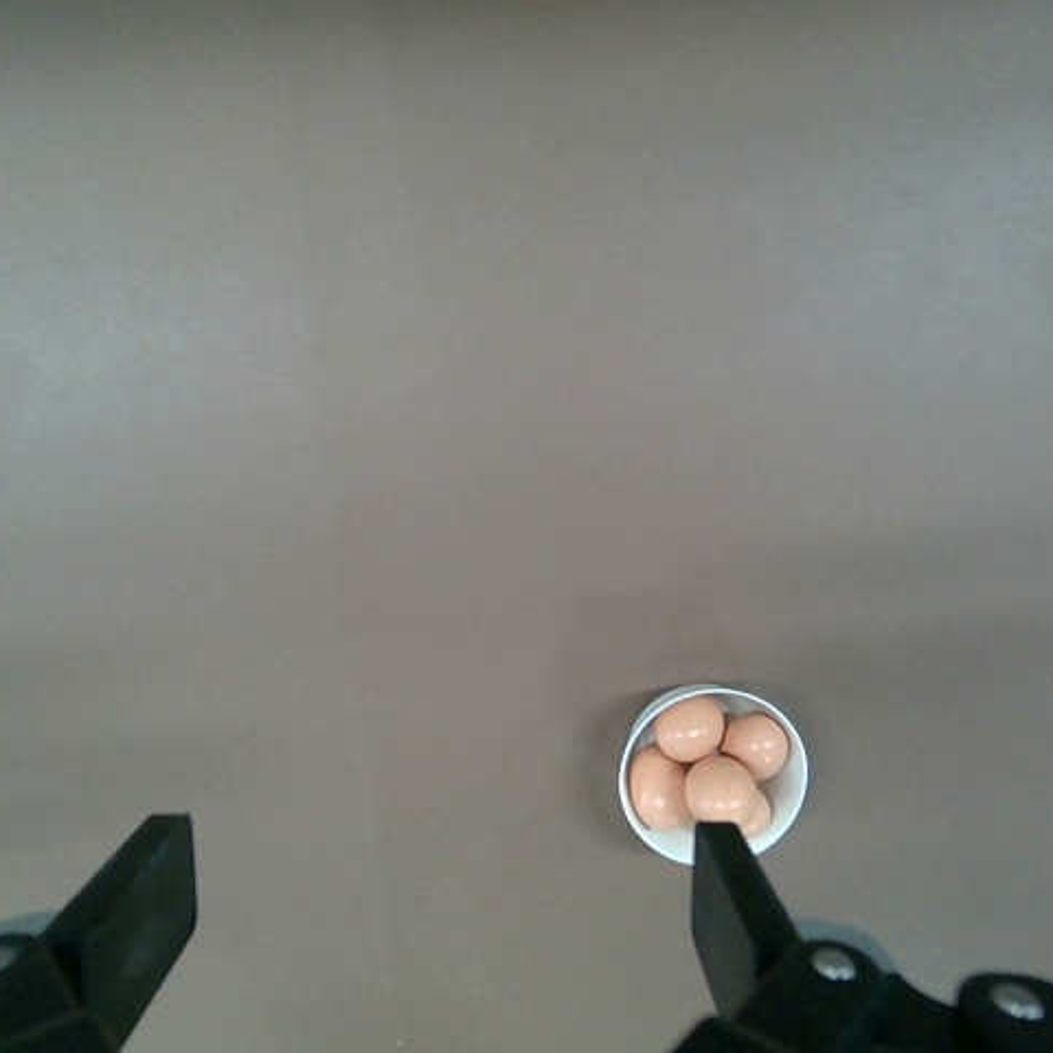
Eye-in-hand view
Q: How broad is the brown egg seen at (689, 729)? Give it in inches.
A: 1.7 in
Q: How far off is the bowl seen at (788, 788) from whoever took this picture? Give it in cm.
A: 53.8 cm
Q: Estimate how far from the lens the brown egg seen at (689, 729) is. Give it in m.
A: 0.520 m
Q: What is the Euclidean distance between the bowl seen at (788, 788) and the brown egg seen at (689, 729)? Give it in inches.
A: 3.2 in
